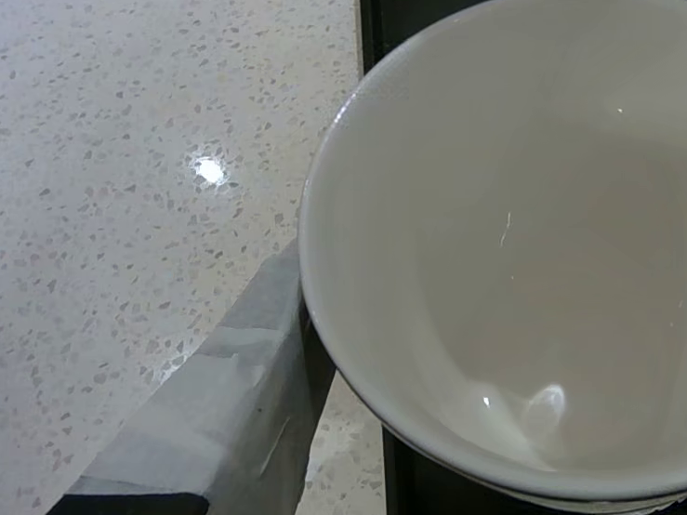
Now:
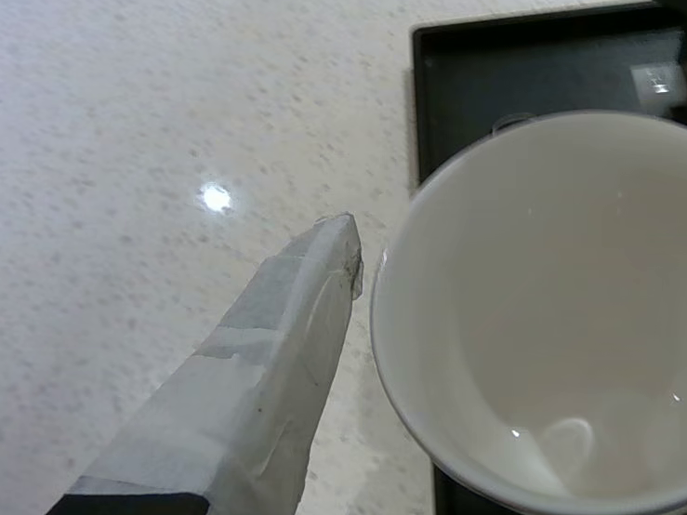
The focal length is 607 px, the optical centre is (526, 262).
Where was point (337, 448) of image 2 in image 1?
hidden
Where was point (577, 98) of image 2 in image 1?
hidden
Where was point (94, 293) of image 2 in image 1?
[9, 253]
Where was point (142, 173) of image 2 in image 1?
[62, 118]
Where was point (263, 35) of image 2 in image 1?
out of view
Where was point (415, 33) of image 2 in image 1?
out of view
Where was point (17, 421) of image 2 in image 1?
out of view
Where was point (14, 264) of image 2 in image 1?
out of view
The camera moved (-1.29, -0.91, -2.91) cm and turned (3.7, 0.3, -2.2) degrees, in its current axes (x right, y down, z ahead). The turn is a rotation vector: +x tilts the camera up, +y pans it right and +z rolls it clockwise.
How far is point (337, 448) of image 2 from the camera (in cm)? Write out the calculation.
In image 1: hidden, so can't triangulate
Depth by eye ≈ 21.6 cm
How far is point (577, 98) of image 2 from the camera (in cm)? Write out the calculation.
In image 1: hidden, so can't triangulate
Depth by eye ≈ 28.7 cm
